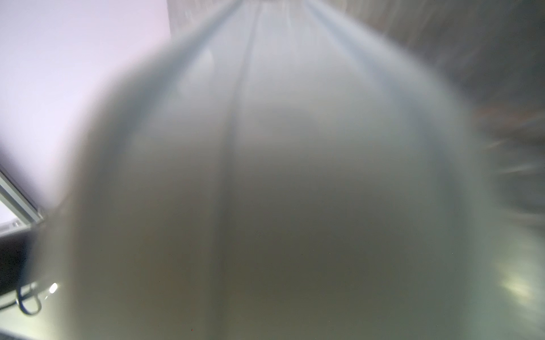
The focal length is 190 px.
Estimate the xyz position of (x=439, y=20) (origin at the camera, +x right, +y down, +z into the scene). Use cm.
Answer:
(7.4, -6.1, 8.5)

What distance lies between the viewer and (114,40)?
1.374ft

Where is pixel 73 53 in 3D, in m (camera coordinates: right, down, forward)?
(-0.413, -0.218, 0.393)

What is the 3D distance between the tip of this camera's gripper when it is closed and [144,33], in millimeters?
563

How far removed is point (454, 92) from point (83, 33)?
604 millimetres

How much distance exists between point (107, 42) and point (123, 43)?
29 millimetres

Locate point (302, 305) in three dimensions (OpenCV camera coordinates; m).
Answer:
(0.012, 0.053, 0.078)

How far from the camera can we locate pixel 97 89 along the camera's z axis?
423 mm

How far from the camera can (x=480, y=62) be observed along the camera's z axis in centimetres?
7.9

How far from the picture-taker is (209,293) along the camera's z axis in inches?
3.72

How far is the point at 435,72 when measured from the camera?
0.297ft

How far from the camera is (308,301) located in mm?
70

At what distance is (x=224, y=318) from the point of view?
0.211 ft

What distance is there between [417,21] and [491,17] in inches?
1.01

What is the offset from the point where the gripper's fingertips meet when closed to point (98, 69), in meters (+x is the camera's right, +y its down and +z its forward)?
(-0.385, -0.250, 0.323)

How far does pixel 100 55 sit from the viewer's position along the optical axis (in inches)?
16.32

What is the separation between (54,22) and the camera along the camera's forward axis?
14.39 inches

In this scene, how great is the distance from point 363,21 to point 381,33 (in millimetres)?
15

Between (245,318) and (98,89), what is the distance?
55.5 centimetres

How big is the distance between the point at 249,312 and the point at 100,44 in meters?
0.575
